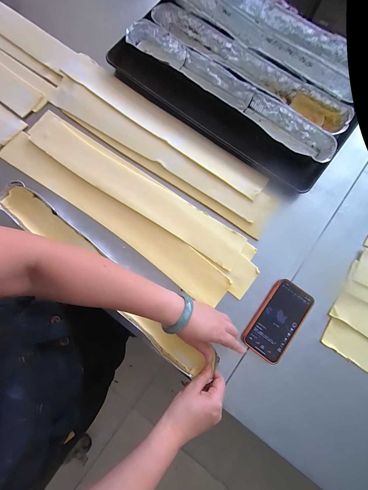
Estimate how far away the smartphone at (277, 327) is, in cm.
45.2
